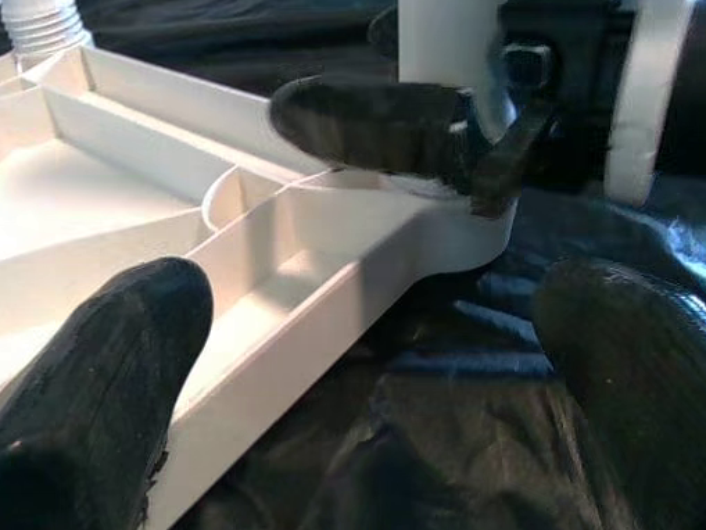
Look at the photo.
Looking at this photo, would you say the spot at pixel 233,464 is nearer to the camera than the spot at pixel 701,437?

No

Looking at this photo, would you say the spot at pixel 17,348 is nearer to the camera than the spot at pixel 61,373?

No

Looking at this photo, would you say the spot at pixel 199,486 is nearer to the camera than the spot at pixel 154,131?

Yes

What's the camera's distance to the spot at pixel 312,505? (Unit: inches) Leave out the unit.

5.8

